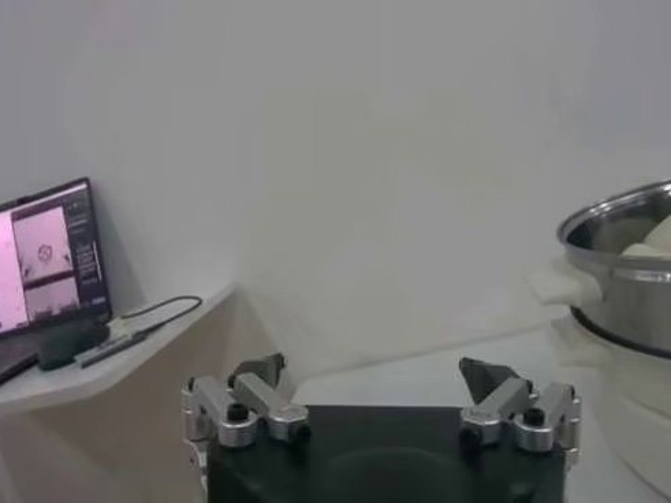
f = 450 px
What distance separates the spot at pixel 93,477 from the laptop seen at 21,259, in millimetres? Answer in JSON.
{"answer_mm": 490}
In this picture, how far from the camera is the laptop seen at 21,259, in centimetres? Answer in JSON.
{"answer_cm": 85.7}
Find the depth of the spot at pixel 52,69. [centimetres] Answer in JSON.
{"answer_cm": 81.8}
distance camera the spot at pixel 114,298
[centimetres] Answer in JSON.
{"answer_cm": 87.4}
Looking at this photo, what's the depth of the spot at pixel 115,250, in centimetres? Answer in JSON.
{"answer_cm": 85.6}
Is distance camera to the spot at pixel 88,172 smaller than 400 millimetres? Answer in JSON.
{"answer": false}
